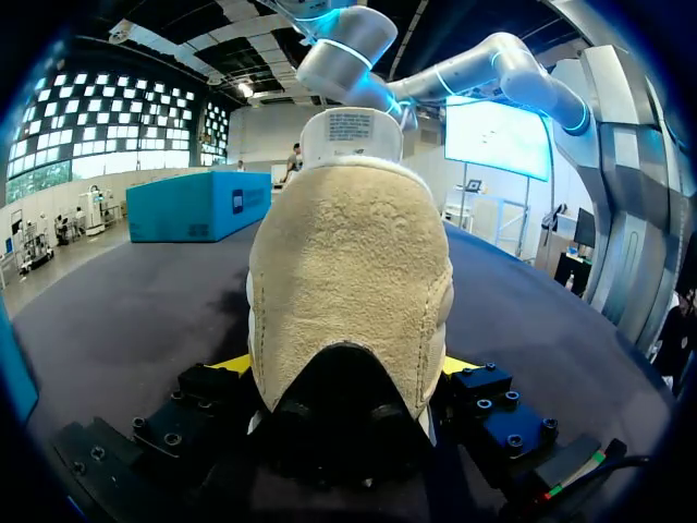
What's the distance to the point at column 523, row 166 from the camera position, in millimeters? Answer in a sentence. The camera is separated from the point at column 523, row 166 by 1392 millimeters.
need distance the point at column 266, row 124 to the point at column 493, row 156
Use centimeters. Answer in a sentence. A string stretched from the point at column 266, row 124 to the point at column 493, row 156 would measure 645.7 centimeters.
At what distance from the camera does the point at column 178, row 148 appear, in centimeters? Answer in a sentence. Measured from the camera, the point at column 178, row 148 is 437.8 centimeters away.
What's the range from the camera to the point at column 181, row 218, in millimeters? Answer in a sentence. The camera is separated from the point at column 181, row 218 by 377 millimeters.
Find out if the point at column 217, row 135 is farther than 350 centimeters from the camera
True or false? true
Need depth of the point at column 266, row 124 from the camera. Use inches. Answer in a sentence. From the viewpoint of this photo, the point at column 266, row 124 is 222.6 inches away.
